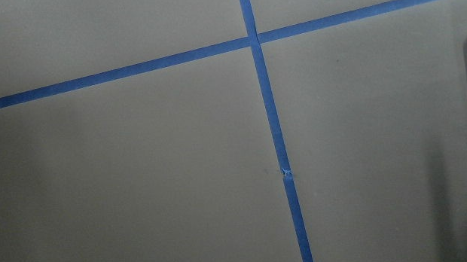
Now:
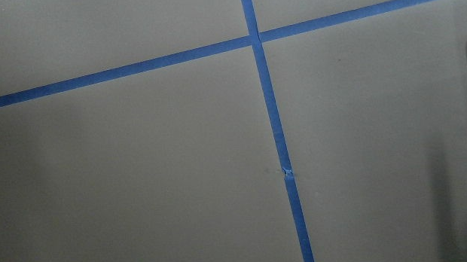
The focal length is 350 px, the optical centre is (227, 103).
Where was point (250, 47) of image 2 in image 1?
[249, 47]
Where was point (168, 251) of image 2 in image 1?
[167, 251]
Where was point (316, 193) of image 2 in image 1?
[315, 194]
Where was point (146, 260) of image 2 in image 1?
[145, 260]
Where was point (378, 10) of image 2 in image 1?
[376, 11]
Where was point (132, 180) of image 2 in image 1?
[132, 181]
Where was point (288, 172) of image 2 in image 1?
[286, 172]
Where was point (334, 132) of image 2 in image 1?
[332, 132]
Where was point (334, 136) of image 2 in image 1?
[332, 137]
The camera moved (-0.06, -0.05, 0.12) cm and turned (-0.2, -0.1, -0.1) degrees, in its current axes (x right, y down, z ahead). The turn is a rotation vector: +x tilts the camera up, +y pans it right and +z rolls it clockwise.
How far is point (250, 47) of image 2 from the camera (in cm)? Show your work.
Same point in image 1: (249, 47)
Lens distortion: small
With the camera's turn undone = (249, 47) rotated by (0.2, 0.1, 0.1) degrees = (250, 46)
Parallax in y = 46 - 47 = -1 px, too small to triangulate
Depth ≈ 33.9 cm
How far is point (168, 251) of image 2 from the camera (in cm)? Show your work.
Same point in image 1: (167, 251)
Lens distortion: small
With the camera's turn undone = (167, 251) rotated by (0.2, 0.1, 0.1) degrees = (167, 249)
Parallax in y = 249 - 251 = -2 px, too small to triangulate
Depth ≈ 34.7 cm
